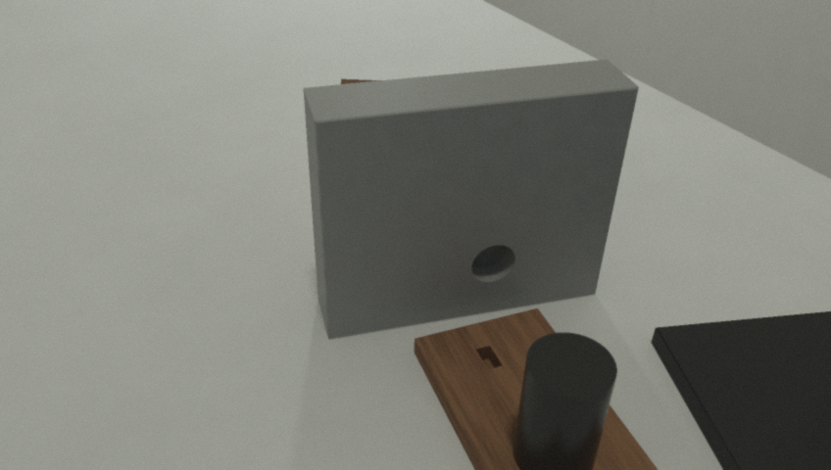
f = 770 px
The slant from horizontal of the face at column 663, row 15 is 90 deg.
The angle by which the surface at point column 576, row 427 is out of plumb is 0 deg.
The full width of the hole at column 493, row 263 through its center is 0.018m.
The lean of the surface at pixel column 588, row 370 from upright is 90 deg.
